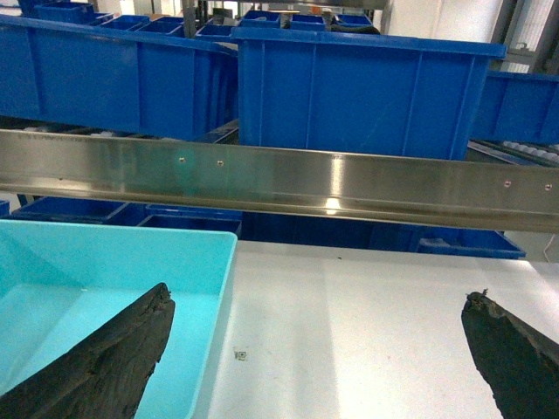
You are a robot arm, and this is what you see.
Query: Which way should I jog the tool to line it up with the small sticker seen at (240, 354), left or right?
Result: Left
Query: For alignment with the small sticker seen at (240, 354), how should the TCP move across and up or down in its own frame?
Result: Left 6.5 cm / down 27.0 cm
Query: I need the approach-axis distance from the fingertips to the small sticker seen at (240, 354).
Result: 19.2 cm
